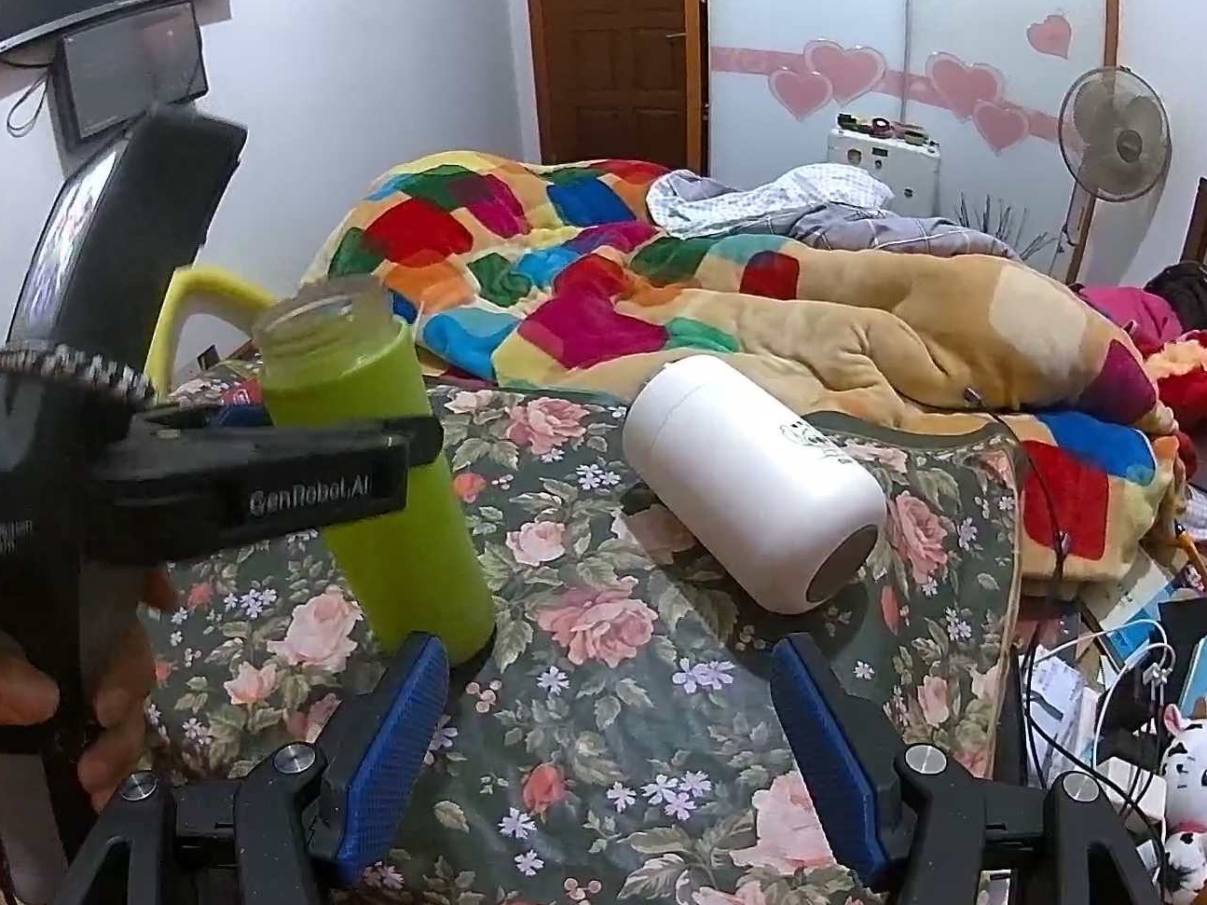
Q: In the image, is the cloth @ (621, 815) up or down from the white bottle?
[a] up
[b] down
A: b
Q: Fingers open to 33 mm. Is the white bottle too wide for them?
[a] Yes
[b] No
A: a
